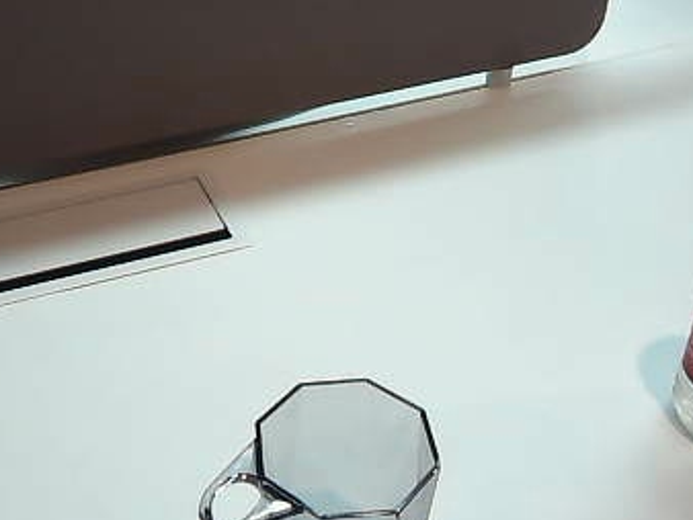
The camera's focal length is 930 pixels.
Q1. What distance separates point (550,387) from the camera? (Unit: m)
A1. 0.584

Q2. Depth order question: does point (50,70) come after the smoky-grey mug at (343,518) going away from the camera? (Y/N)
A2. Y.

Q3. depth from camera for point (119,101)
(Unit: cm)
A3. 72.6

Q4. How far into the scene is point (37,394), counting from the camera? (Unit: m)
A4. 0.565

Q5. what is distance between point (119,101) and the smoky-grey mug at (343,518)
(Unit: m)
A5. 0.455

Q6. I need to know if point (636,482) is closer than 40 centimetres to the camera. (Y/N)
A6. N.

